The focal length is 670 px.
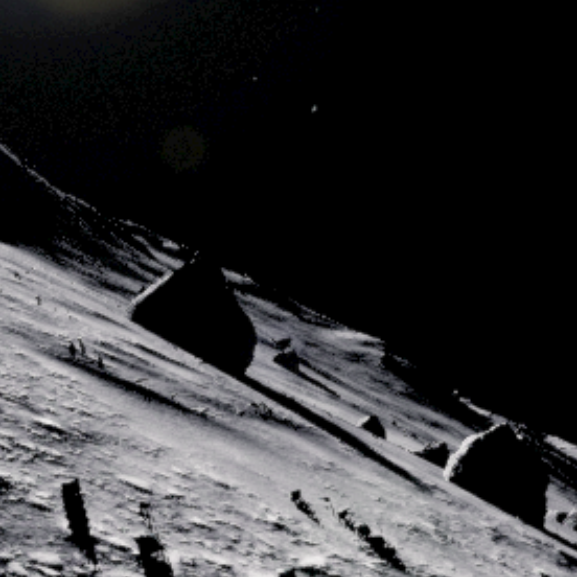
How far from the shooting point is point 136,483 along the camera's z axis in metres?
1.87

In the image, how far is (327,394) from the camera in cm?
3550

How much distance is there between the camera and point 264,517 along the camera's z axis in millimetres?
2151

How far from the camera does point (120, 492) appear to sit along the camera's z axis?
1.74 metres

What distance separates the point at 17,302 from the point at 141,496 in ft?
10.0

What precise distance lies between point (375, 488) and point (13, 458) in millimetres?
2718

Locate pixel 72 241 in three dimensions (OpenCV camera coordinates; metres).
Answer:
(-16.35, -3.54, 48.43)

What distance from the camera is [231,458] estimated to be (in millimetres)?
2803

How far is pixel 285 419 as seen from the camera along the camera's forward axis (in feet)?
16.8

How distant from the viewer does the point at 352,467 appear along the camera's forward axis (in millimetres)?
4345

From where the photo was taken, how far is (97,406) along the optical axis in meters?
2.55

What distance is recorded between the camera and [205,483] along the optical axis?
2.20 metres

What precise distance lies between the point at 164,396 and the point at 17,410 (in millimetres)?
1629

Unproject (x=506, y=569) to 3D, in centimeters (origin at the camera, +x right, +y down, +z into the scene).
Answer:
(100, 131, 338)

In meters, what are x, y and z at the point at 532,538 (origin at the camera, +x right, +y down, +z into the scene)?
(1.70, 1.77, 5.15)

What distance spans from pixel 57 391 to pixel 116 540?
1135 millimetres
